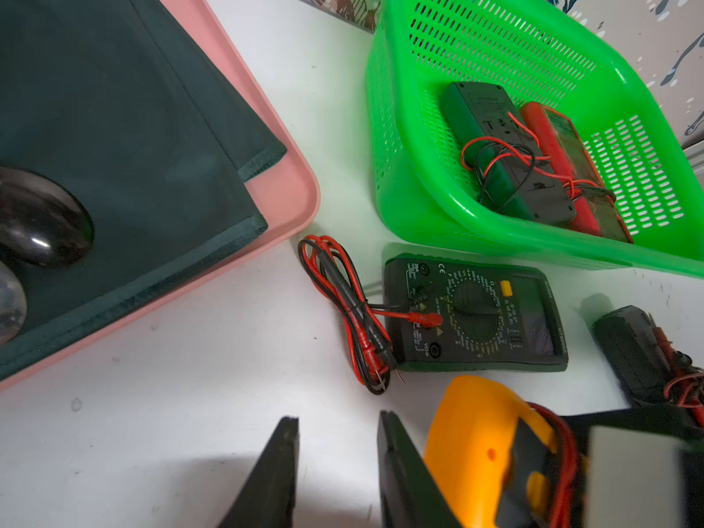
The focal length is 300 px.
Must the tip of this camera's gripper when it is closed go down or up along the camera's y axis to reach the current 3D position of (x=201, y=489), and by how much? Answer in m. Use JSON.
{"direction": "down", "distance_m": 0.059}

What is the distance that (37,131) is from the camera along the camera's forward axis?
0.156 meters

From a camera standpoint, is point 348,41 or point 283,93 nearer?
point 283,93

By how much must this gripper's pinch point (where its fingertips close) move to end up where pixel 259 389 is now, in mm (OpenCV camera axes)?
(-51, 21, 79)

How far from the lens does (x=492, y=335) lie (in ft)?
0.762

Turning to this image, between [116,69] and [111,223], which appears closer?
[111,223]

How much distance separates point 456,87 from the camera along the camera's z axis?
30.8 cm

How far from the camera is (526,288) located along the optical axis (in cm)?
26.8

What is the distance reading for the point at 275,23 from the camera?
274 millimetres

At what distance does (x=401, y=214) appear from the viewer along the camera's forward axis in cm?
22.2

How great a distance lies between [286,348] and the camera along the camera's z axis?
189mm

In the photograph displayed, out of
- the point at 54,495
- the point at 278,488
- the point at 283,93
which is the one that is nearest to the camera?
the point at 278,488

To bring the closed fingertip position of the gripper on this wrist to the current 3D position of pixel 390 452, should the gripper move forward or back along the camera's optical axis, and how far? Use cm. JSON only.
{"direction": "back", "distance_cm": 1.8}

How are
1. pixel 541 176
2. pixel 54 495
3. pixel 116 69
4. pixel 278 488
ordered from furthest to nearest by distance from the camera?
pixel 541 176
pixel 116 69
pixel 54 495
pixel 278 488

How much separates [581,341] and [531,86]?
0.920ft

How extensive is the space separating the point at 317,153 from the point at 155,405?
19.8 cm

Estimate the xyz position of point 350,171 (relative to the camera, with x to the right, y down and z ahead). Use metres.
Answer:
(-0.002, -0.076, 0.258)

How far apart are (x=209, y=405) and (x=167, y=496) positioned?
40 millimetres

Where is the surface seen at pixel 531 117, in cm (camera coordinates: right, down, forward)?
(20.7, -15.9, 34.9)

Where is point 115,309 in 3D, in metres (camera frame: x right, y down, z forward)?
(-0.125, 0.023, 0.151)

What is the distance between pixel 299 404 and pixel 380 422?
0.348 feet

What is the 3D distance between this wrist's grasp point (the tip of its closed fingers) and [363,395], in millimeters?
111

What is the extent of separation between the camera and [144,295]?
0.521ft

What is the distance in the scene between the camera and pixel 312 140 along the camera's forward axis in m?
0.250

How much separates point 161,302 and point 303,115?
180 millimetres

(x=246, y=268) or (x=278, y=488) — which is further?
(x=246, y=268)

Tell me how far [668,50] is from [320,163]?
0.570 meters
